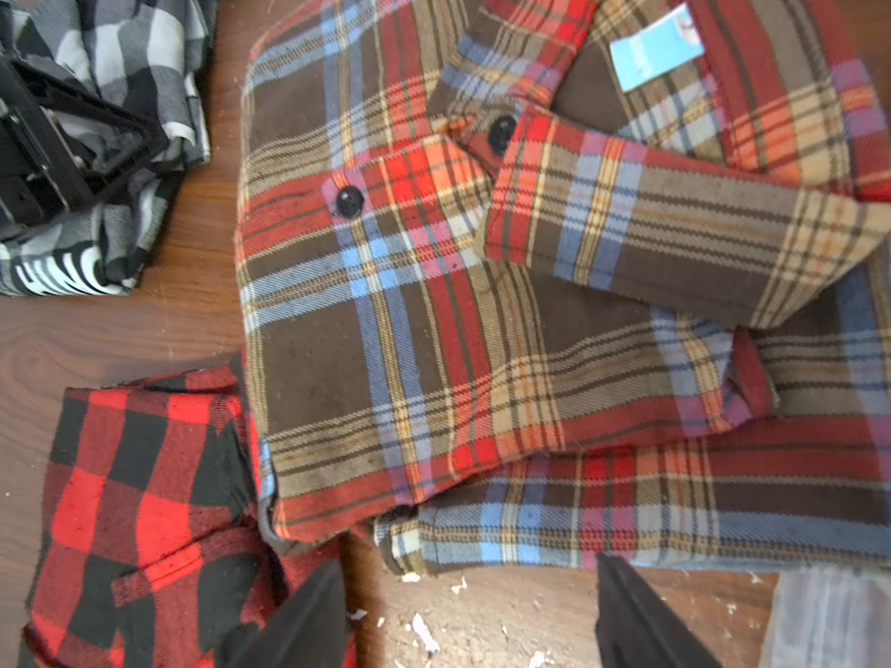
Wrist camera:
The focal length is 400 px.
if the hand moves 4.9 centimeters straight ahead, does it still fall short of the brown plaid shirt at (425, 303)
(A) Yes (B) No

(A)

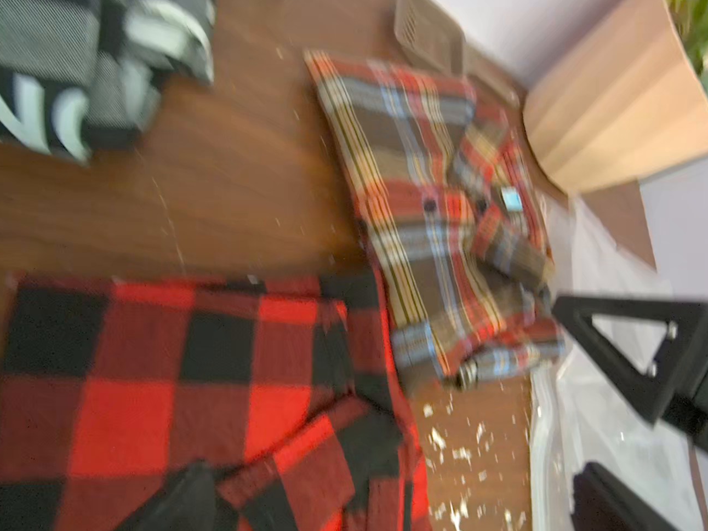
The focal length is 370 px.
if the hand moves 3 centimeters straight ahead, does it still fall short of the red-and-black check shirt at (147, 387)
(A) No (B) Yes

(B)

